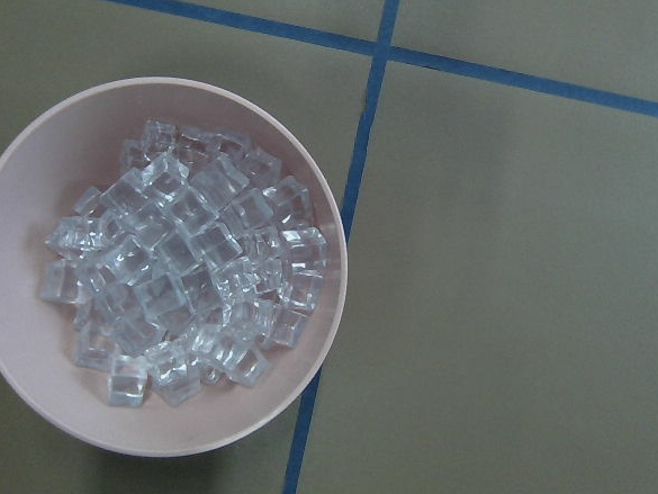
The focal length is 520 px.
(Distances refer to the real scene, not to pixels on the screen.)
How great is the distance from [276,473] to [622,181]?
0.325m

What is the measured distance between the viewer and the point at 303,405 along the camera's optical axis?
37.4cm

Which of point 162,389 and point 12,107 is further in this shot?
point 12,107

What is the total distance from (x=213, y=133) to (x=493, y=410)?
0.896 ft

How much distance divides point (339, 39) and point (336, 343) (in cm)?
21.6

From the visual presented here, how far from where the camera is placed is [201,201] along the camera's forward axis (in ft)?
1.023

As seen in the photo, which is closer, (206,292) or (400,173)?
(206,292)

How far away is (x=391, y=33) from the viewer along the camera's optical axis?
369 mm

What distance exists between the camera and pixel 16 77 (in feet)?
1.200

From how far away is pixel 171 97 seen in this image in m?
0.288

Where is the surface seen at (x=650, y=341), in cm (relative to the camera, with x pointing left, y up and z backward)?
(-23.2, -6.8, -37.7)

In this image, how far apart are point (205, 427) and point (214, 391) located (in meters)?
0.032

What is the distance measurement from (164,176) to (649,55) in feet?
1.134

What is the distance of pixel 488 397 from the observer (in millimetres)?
376

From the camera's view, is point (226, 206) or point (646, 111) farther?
point (646, 111)

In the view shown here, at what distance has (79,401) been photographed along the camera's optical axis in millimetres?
299

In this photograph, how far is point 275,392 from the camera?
0.297 m

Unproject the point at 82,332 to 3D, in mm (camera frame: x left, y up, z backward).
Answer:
(154, -54, -324)

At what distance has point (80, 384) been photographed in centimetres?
31.0

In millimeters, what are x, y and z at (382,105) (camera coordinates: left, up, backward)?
(-38, 101, -370)

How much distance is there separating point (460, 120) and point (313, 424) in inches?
9.52
